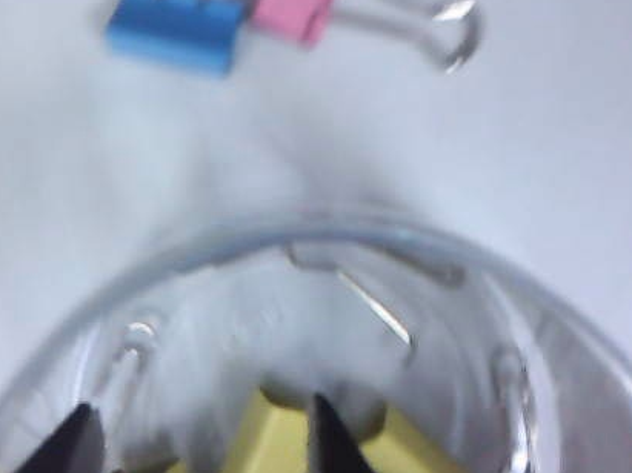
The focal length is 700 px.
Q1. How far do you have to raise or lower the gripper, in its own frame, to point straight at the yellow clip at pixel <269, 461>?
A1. Down by 4.5 centimeters.

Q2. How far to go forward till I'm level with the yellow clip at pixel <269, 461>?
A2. 2.7 centimeters.

